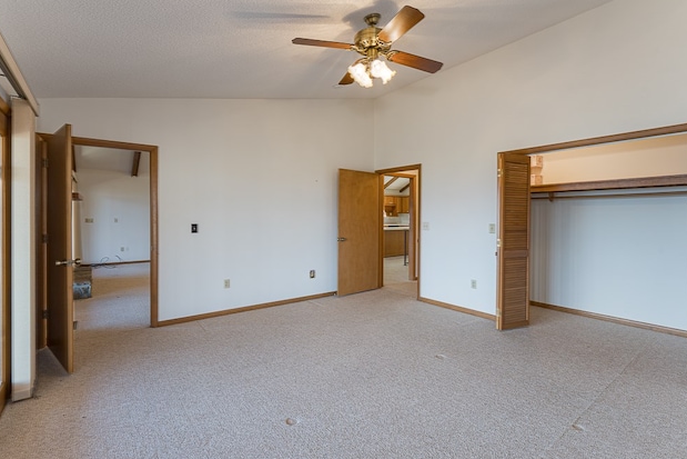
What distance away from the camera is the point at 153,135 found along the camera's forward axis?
12.7 feet

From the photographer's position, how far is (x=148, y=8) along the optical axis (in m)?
2.20

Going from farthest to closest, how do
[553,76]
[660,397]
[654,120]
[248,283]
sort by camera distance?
1. [248,283]
2. [553,76]
3. [654,120]
4. [660,397]

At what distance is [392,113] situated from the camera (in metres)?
5.31

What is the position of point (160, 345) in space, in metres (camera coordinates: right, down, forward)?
(-1.74, 1.09, 3.35)

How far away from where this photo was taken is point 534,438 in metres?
1.93

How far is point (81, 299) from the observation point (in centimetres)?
516

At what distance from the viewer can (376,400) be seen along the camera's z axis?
2.33 m

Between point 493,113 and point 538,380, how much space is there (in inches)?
112

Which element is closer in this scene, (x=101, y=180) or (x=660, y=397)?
(x=660, y=397)

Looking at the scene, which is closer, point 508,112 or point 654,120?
point 654,120

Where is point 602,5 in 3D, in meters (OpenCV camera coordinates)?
(2.31, -2.00, 3.11)

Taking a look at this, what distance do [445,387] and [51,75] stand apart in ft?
13.1

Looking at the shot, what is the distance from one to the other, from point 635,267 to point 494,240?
1.53 m

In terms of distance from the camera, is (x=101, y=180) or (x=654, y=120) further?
(x=101, y=180)

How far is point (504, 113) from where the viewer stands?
12.9 feet

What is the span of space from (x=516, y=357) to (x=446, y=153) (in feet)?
8.49

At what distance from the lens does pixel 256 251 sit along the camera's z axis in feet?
15.0

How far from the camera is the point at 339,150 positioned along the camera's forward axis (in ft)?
17.3

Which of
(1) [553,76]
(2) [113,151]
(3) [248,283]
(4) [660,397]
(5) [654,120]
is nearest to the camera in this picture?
(4) [660,397]

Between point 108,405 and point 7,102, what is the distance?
2030 millimetres

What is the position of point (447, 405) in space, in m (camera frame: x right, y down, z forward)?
(0.68, 1.14, 2.27)

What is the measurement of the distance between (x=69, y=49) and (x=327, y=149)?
314cm
